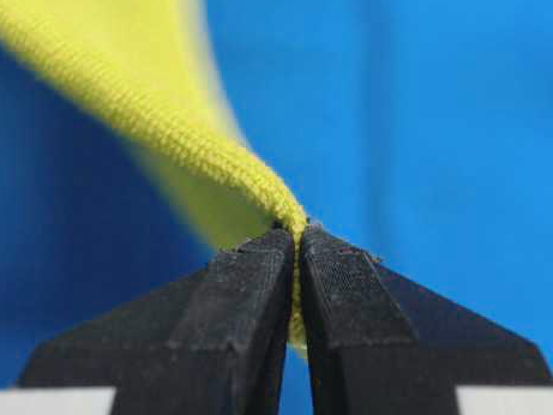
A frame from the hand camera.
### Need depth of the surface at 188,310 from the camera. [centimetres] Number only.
10.6

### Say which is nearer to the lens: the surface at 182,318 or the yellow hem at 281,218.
surface at 182,318

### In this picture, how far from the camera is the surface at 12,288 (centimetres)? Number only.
31.7

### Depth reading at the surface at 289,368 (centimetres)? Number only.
31.2

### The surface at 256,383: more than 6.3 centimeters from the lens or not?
Yes

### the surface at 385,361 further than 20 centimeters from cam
No

